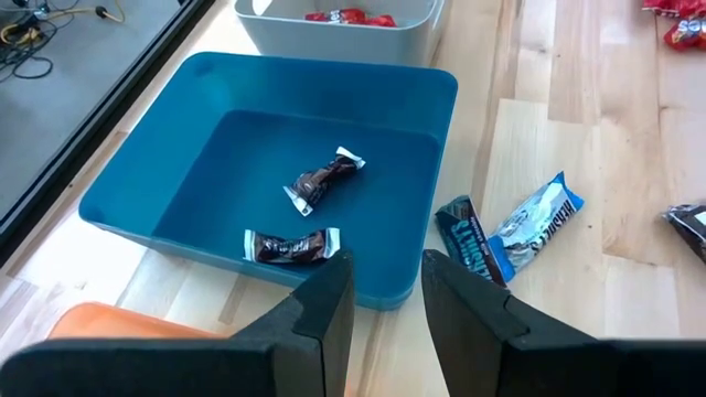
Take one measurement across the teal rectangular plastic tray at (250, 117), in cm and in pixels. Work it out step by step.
True span ≈ 25.4 cm
Edges: (142, 119), (432, 196)
Apparent span = sqrt((432 - 142)^2 + (196 - 119)^2) = 300 px
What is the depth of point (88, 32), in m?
2.190
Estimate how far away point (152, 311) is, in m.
0.284
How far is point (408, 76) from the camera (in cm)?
28.8
